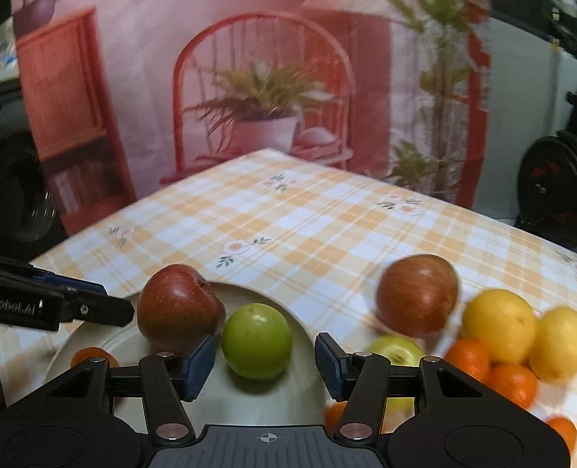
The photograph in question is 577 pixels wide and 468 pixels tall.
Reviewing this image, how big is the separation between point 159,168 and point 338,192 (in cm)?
41.9

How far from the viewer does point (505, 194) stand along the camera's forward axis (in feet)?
4.14

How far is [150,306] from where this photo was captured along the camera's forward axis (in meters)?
0.18

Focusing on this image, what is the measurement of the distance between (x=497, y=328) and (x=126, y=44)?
72.2cm

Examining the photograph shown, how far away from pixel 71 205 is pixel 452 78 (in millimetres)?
1039

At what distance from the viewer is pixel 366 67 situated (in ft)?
2.16

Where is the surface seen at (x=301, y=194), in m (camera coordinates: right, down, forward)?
(0.019, -0.057, 0.446)

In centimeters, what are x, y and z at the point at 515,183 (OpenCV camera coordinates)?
(112.9, -28.4, 123.9)

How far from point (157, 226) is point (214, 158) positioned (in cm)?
33.4

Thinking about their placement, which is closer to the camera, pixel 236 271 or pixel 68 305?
pixel 68 305

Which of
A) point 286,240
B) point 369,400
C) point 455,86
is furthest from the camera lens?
point 455,86

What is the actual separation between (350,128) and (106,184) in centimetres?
59.1

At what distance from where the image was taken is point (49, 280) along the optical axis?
0.17 metres

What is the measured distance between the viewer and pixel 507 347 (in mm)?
158

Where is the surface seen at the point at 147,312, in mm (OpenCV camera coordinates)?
(-92, 50, 185)

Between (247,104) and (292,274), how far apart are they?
48.1 centimetres

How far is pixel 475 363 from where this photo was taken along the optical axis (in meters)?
0.16

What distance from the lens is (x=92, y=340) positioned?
201mm

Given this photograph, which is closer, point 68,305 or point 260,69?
point 68,305

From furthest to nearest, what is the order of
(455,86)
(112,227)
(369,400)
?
(455,86)
(112,227)
(369,400)

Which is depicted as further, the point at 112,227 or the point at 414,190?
the point at 414,190

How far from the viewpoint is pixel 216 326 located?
0.20 metres

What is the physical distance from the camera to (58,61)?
442 mm
